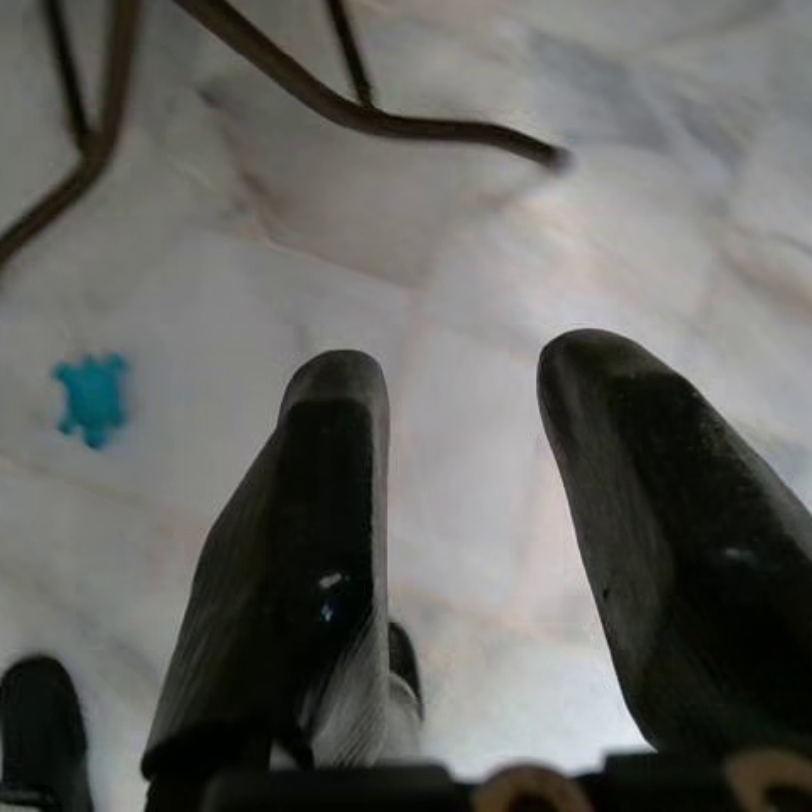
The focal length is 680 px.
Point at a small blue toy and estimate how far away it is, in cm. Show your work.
Position in the image: (93, 381)
Edges: (89, 356), (89, 447)
Size in pixels = 447 - 356 = 91 px
Real size ≈ 9.2 cm
Distance from the camera = focal length · real size / size in pixels = 680 · 9.2 / 91 = 68.7 cm
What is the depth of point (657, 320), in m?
0.70
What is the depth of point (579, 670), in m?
0.62
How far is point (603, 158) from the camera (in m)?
0.77
